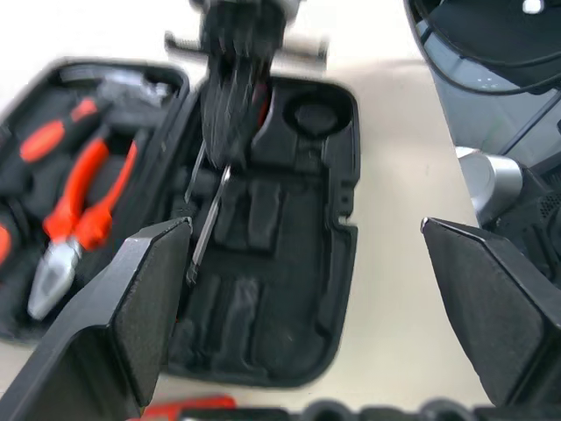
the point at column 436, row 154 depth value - 29.3 centimetres.
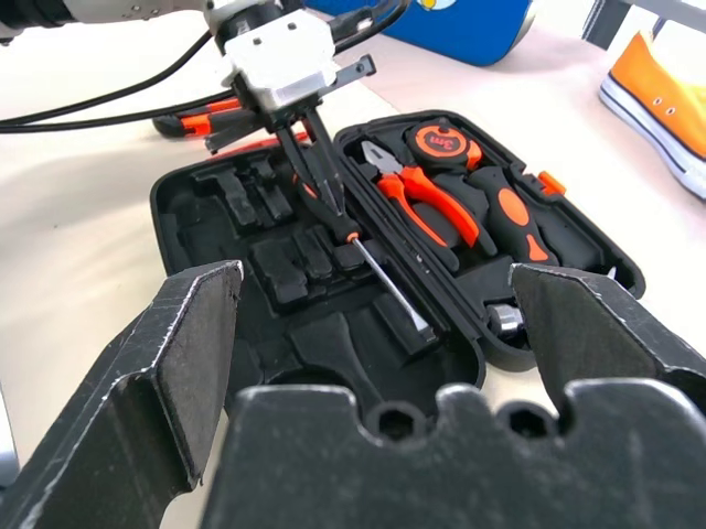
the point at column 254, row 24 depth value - 24.2 centimetres.
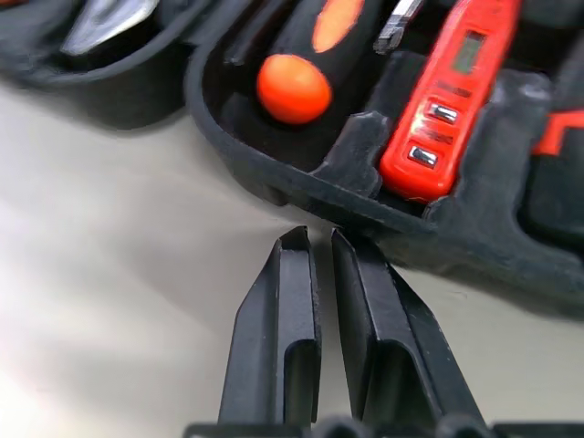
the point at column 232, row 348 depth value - 6.0 centimetres.
